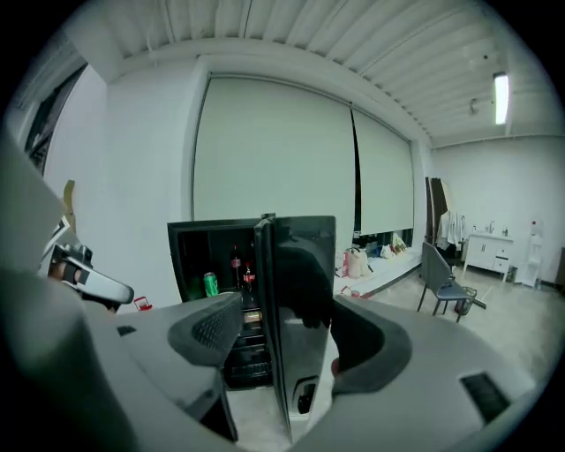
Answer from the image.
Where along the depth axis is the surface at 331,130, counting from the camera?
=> 1270mm
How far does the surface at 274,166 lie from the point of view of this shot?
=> 1115mm
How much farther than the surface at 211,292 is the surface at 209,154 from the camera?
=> 365mm
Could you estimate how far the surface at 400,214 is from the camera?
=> 1784mm
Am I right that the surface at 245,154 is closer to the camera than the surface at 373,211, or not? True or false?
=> true
